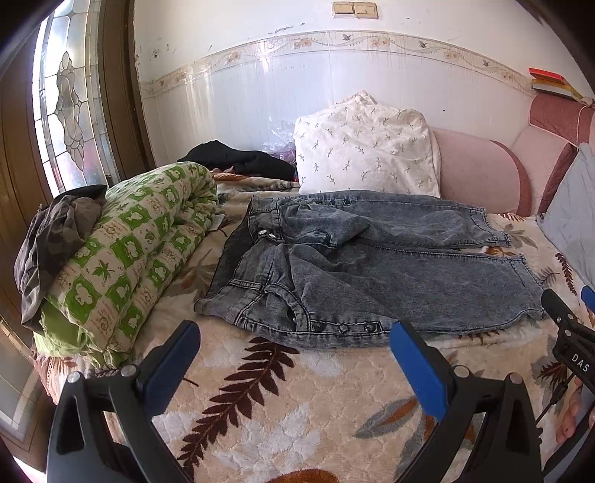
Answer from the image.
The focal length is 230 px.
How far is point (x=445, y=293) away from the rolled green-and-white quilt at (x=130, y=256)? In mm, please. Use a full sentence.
distance from point (x=445, y=293) to the rolled green-and-white quilt at (x=130, y=256) is roughly 455 mm
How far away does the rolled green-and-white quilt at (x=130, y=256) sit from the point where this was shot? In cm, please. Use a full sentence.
The depth of the rolled green-and-white quilt at (x=130, y=256) is 24.0 cm.
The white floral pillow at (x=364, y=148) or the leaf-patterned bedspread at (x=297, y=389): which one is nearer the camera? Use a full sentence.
For the white floral pillow at (x=364, y=148) versus the leaf-patterned bedspread at (x=297, y=389), closer to the camera is the leaf-patterned bedspread.
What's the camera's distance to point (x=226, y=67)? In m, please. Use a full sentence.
The depth of point (x=226, y=67) is 0.701 m.
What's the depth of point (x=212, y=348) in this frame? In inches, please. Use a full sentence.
The camera sees point (x=212, y=348) at a depth of 10.0 in.
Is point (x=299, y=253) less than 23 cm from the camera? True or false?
False.
